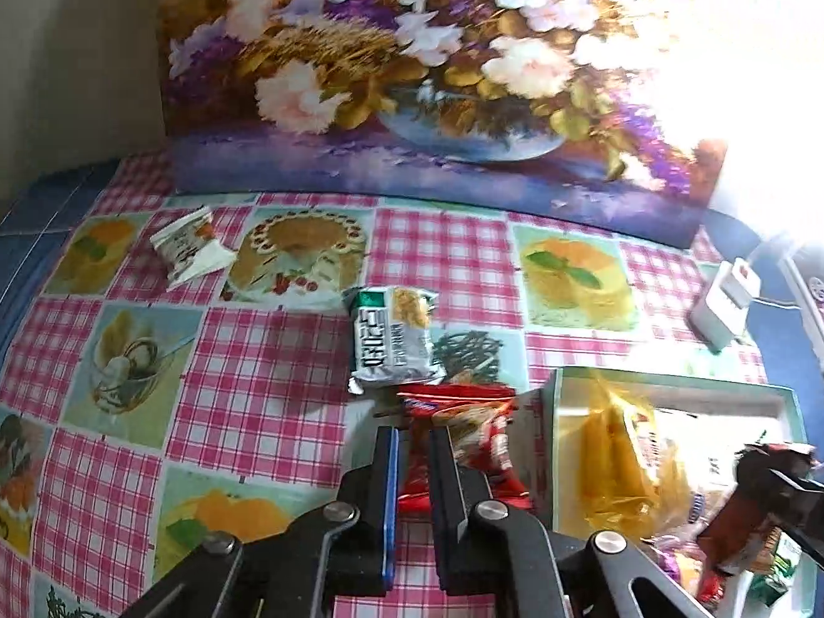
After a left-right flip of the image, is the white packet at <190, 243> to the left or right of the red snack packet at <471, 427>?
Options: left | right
right
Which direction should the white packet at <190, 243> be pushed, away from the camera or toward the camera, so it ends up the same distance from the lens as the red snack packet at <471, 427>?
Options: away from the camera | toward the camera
toward the camera
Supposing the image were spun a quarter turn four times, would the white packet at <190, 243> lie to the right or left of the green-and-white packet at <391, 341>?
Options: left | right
left
